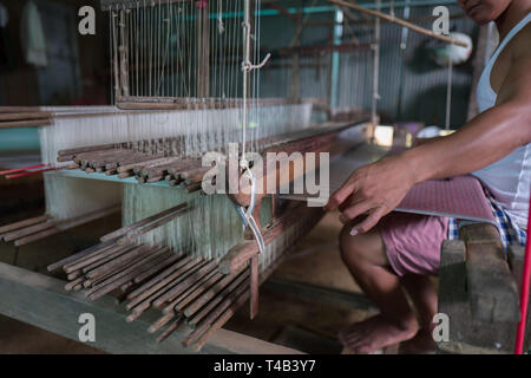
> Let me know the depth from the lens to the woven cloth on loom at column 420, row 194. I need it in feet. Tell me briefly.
About 4.1 ft.
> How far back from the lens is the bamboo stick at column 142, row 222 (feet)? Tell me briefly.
4.2 ft or so.
